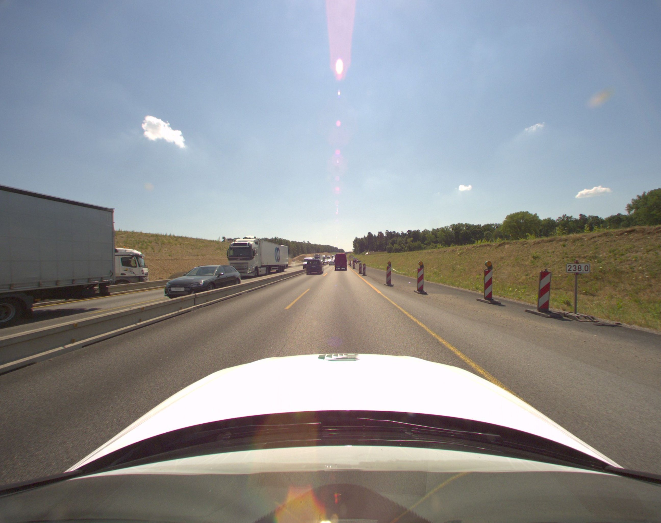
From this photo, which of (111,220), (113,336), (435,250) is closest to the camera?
(113,336)

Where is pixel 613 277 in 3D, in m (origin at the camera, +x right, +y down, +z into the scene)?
(11.28, 0.70, 10.00)

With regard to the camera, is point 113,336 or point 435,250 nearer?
point 113,336

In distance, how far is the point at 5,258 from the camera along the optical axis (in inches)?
246

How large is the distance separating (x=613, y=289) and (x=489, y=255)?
36.7 feet

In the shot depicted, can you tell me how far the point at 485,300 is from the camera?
29.2 feet

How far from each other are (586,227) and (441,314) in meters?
14.9

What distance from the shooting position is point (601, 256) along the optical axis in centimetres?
1161

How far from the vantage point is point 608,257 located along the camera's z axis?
11243mm

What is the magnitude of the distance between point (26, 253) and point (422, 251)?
41829 mm

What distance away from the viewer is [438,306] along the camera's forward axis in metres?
8.19

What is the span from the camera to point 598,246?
40.3ft

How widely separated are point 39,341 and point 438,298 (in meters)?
10.5

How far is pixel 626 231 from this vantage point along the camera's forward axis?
11738 millimetres

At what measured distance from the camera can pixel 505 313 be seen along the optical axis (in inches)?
275

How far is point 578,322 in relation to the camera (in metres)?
5.94

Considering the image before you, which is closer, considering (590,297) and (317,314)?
(317,314)

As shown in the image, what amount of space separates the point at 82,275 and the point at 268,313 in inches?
254

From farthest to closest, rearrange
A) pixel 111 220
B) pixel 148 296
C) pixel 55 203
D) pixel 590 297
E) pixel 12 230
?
pixel 148 296, pixel 590 297, pixel 111 220, pixel 55 203, pixel 12 230

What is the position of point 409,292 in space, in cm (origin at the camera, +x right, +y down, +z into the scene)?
(355, 153, 1174)

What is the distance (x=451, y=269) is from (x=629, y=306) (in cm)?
1588

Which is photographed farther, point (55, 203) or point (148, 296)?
point (148, 296)

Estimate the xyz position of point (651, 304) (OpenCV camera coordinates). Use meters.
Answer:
(10.03, 1.39, 7.83)
